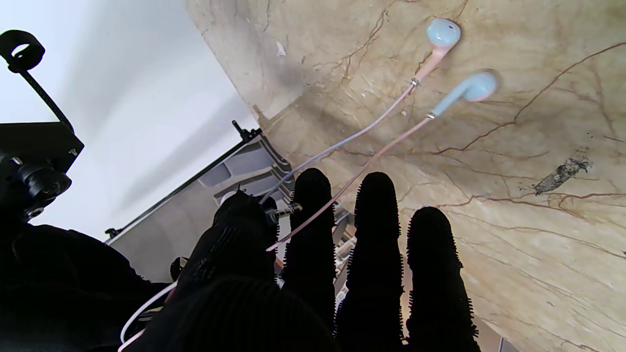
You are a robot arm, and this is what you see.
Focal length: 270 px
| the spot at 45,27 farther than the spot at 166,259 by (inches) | 7.7 |
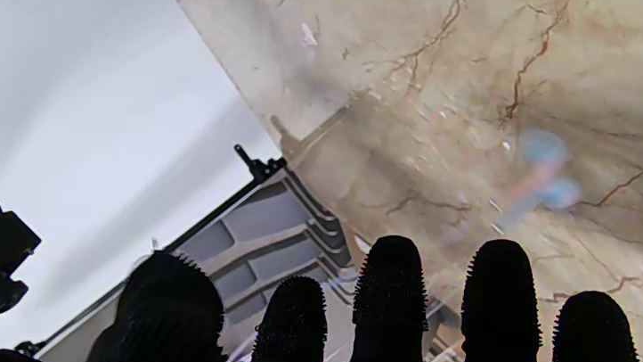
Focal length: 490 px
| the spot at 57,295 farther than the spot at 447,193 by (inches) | 50.8 |
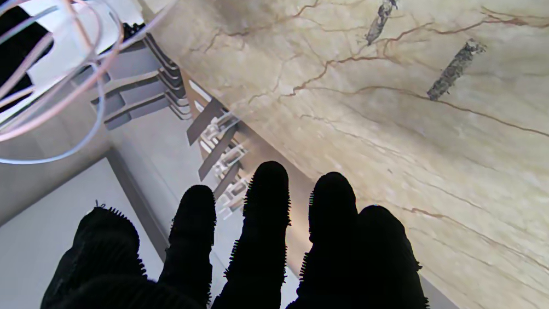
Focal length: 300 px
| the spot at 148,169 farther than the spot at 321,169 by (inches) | 8.2 |
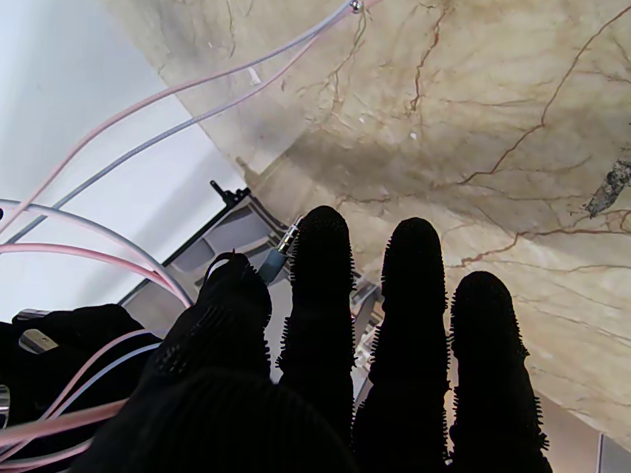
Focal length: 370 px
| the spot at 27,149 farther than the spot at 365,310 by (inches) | 24.9 |
